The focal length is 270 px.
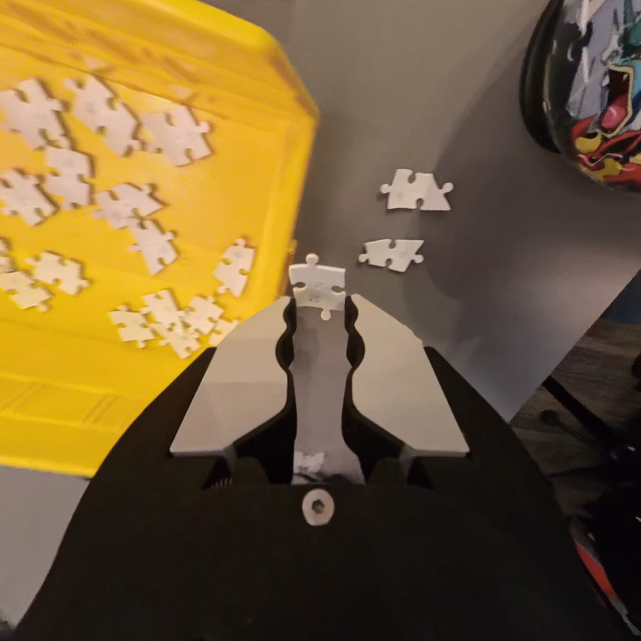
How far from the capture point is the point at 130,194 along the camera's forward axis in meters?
0.174

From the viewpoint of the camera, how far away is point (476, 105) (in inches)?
6.19

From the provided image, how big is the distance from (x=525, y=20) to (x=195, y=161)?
0.195 meters

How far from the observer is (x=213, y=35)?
0.230 feet

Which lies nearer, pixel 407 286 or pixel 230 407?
pixel 230 407

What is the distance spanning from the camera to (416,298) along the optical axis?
219mm

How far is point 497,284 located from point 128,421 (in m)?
0.289

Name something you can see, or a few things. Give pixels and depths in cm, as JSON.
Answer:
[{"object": "yellow bin", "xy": [242, 86], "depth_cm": 10.0}]

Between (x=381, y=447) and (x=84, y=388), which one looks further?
(x=84, y=388)

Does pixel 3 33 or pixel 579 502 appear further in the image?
pixel 579 502

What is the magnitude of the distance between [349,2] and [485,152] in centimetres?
11.0

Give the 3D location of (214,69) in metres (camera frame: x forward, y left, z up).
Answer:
(0.093, 0.037, 0.087)

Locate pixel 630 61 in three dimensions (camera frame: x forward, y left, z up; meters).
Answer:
(0.086, -0.100, 0.083)

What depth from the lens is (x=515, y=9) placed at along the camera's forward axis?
0.138 meters

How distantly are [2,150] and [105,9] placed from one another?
0.162m

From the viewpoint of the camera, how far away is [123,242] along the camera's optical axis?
0.625ft

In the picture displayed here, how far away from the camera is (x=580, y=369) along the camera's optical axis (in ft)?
3.672

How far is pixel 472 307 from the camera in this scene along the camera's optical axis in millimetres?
223
